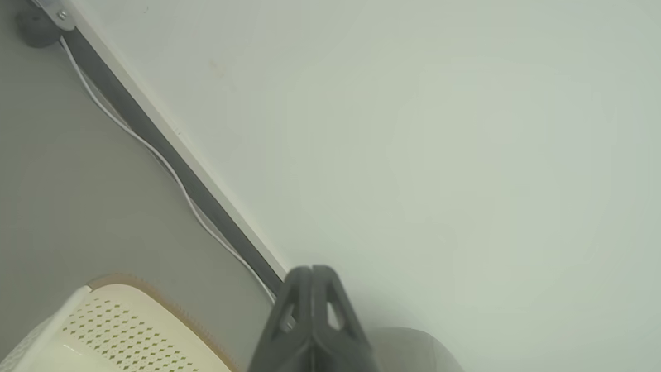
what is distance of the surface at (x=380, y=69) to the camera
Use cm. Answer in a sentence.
The z-distance from the camera to the surface at (x=380, y=69) is 70.6 centimetres.
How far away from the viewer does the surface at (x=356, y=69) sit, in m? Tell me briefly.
The surface at (x=356, y=69) sits 0.712 metres from the camera.
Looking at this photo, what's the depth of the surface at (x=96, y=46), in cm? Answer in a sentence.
Along the camera's viewing axis, the surface at (x=96, y=46) is 74.0 centimetres out.
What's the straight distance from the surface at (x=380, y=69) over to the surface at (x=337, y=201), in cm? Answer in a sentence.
In the real scene, the surface at (x=380, y=69) and the surface at (x=337, y=201) are separated by 26.8 centimetres, point to point.
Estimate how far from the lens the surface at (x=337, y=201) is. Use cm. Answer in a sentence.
From where the picture was taken, the surface at (x=337, y=201) is about 83.9 centimetres away.
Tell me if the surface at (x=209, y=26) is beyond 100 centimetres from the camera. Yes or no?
No.
